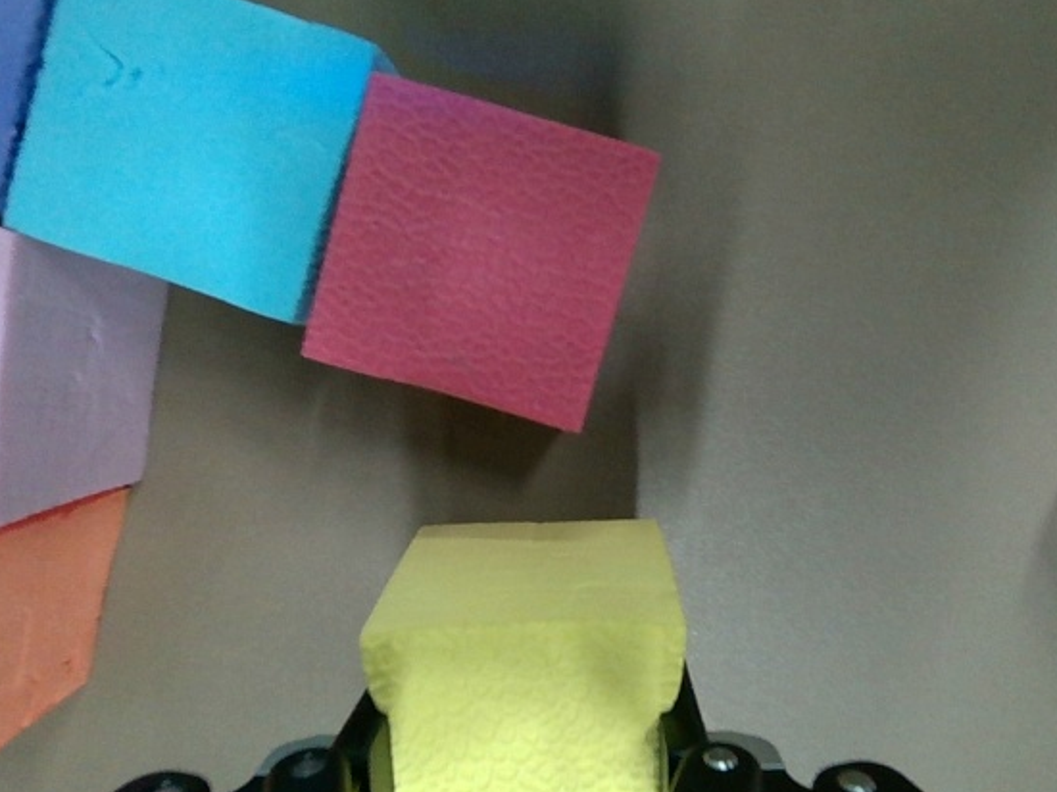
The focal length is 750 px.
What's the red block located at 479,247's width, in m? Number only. 0.060
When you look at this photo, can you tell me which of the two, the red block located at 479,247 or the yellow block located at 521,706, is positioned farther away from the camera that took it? red block
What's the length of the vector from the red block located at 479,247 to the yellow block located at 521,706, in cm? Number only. 8.8
